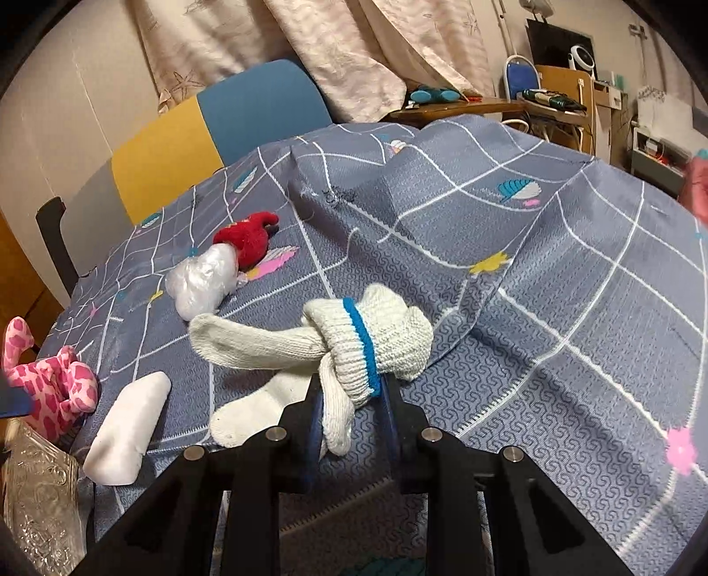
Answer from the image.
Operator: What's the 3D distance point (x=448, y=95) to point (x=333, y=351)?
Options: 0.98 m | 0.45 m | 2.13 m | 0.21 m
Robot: 0.98 m
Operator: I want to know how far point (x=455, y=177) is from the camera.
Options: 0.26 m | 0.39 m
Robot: 0.26 m
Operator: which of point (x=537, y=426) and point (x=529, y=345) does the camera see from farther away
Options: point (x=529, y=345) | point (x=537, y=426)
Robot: point (x=529, y=345)
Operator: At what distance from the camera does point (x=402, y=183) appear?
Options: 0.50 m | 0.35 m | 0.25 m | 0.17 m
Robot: 0.25 m
